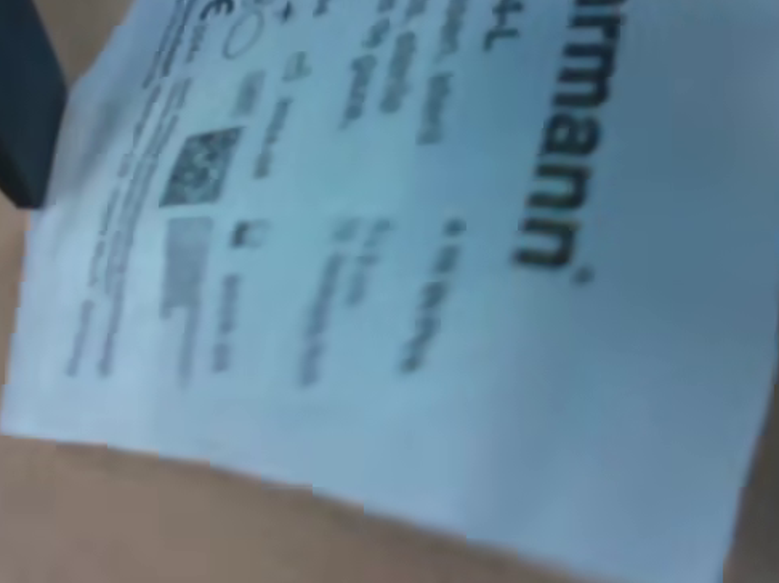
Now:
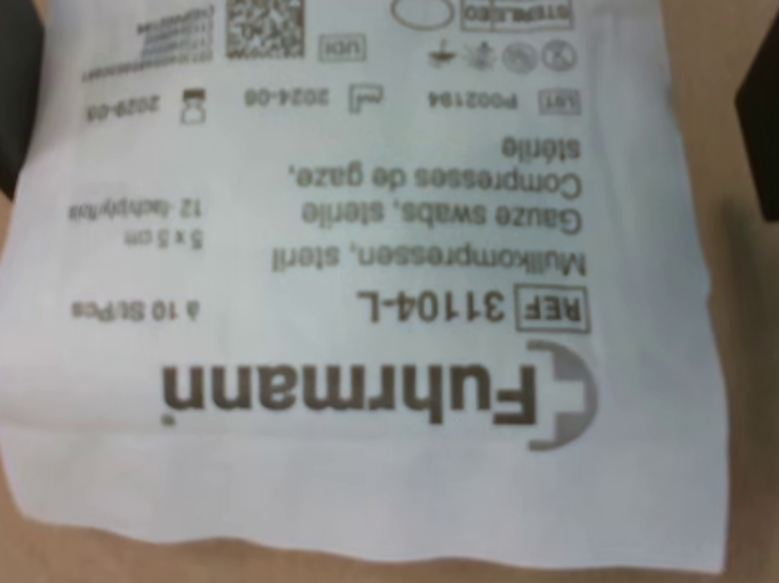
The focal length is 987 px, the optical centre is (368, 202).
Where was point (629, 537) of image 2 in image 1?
out of view
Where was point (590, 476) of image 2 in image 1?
out of view
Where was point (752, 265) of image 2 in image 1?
out of view
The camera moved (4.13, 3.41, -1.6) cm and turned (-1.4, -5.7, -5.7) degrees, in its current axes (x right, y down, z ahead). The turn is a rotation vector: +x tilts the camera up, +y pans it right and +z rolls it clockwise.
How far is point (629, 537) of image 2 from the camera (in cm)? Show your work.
Match in image 1: out of view, so can't triangulate
Depth by eye ≈ 9.5 cm
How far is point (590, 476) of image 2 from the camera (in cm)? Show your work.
Match in image 1: out of view, so can't triangulate
Depth by eye ≈ 9.4 cm
